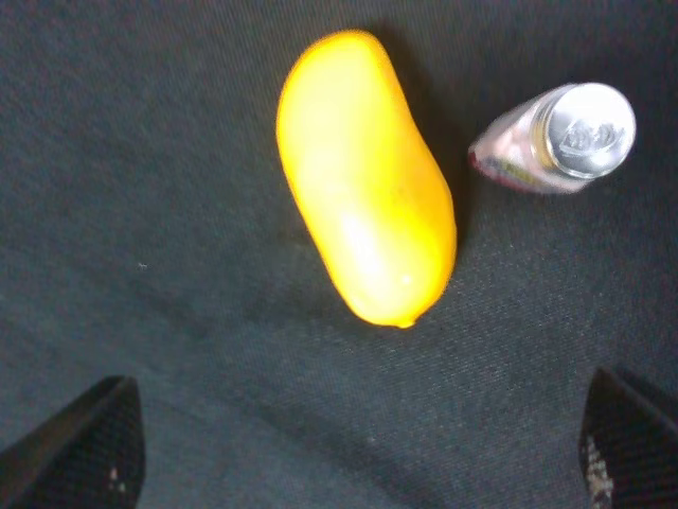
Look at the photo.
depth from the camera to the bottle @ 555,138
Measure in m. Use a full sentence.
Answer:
The bottle @ 555,138 lies at roughly 0.220 meters from the camera.
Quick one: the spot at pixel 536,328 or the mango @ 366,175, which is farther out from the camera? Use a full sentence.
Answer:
Of the mango @ 366,175 and the spot at pixel 536,328, the one sitting further away is the spot at pixel 536,328.
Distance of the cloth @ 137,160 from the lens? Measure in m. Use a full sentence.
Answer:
The camera is separated from the cloth @ 137,160 by 0.290 meters.
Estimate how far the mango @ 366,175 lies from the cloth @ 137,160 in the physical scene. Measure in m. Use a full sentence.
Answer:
Going straight from the cloth @ 137,160 to the mango @ 366,175 covers 0.112 meters.
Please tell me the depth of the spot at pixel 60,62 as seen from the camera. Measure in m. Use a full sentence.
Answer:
From where the picture was taken, the spot at pixel 60,62 is about 0.284 meters away.
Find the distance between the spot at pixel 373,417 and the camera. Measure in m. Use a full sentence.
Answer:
From where the picture was taken, the spot at pixel 373,417 is about 0.306 meters away.
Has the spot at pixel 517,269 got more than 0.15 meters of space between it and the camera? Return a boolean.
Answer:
true
